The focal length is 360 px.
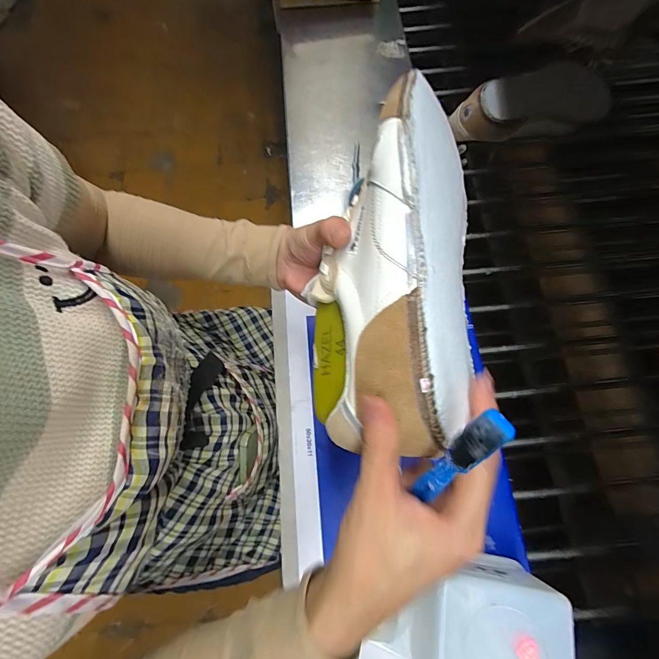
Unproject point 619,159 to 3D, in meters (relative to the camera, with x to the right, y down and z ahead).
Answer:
(0.657, -0.386, 0.808)

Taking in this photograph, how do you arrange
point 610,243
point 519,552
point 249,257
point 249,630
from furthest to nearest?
point 610,243 → point 519,552 → point 249,257 → point 249,630

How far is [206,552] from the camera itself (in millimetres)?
394

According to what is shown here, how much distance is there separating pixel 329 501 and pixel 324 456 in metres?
0.048

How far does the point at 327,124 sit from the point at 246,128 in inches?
52.74

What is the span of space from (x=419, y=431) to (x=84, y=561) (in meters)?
0.181

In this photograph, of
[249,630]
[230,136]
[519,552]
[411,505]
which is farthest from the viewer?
[230,136]

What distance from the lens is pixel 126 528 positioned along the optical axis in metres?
0.200

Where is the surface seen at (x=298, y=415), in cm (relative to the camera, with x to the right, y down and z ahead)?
(-3.8, 10.4, 43.2)

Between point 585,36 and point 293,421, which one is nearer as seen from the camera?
point 293,421

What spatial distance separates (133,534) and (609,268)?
1069 millimetres

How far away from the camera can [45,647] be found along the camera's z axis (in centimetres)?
16.7

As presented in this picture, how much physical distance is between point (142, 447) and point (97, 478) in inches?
1.06

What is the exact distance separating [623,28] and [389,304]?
929 millimetres

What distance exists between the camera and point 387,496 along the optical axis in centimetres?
18.5

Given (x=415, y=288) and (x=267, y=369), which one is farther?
(x=267, y=369)

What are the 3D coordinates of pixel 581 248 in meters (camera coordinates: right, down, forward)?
(0.639, -0.207, 0.904)

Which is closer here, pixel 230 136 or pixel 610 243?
pixel 610 243

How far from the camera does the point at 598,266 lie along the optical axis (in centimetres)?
88.3

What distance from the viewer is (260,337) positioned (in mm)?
523

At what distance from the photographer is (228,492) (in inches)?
15.60

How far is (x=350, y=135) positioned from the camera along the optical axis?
1.966 ft

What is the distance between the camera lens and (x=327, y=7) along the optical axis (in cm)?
70.1
